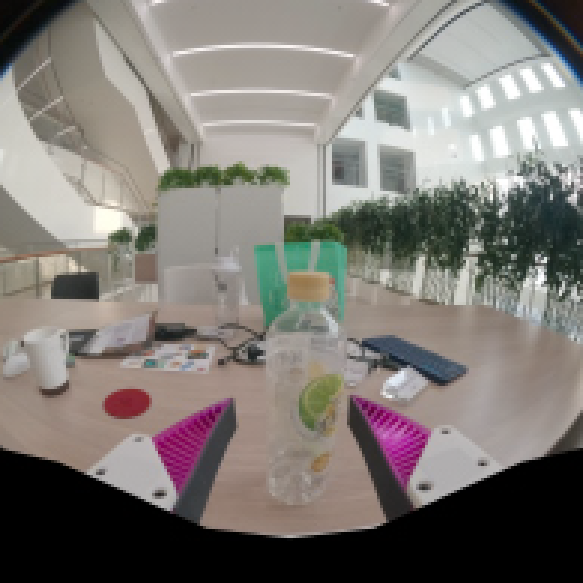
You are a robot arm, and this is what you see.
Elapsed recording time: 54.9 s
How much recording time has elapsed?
The elapsed recording time is 54.9 seconds.
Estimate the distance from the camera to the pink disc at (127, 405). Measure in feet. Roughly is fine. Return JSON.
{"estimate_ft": 1}
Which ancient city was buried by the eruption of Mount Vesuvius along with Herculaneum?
Pompeii
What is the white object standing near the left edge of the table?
A white mug
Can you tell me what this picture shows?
A wide-angle view of a gripper with magenta-lined fingers on either side of a clear bottle on a wooden table, in a bright atrium with lots of greenery.
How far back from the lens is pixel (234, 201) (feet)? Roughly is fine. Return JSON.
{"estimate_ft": 10}
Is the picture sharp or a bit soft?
It's a bit soft and low in resolution, so fine details are blurry.
